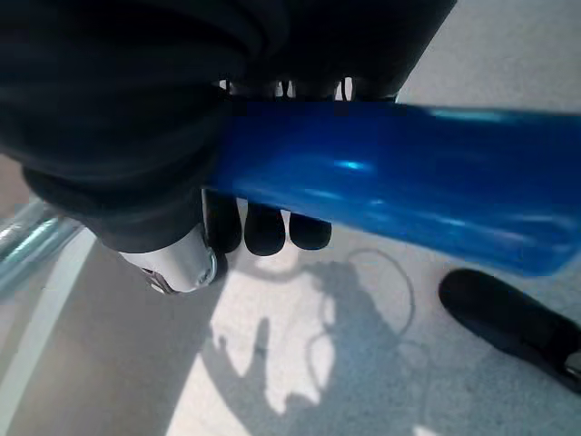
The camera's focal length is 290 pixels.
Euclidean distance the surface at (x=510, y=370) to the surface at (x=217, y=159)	504 mm.
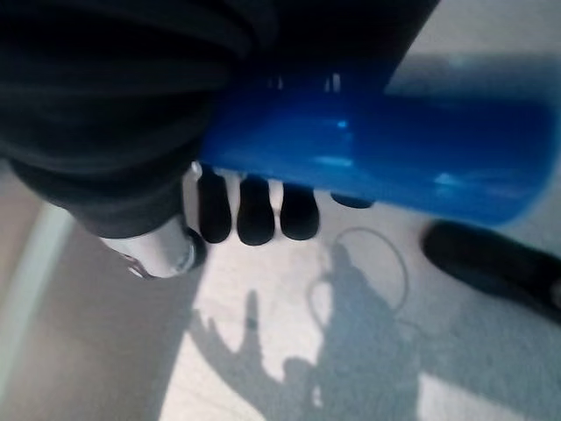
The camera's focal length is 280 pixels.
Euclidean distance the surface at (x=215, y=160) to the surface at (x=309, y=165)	32 mm.
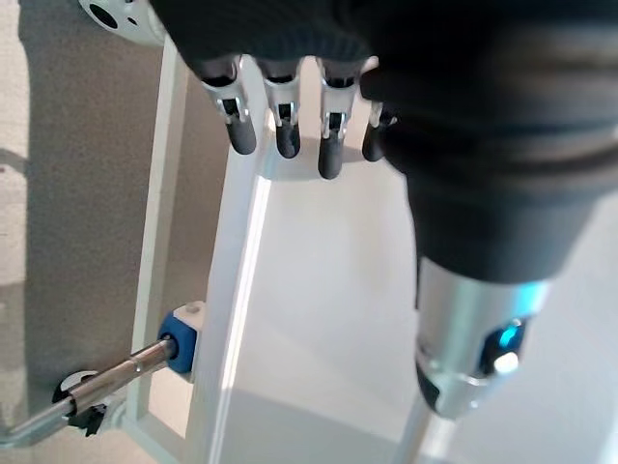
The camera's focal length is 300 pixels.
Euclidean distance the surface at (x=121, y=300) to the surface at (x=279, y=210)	426 mm.
